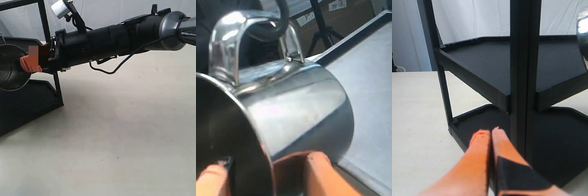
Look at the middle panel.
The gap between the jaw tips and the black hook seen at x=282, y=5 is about 7.3 centimetres.
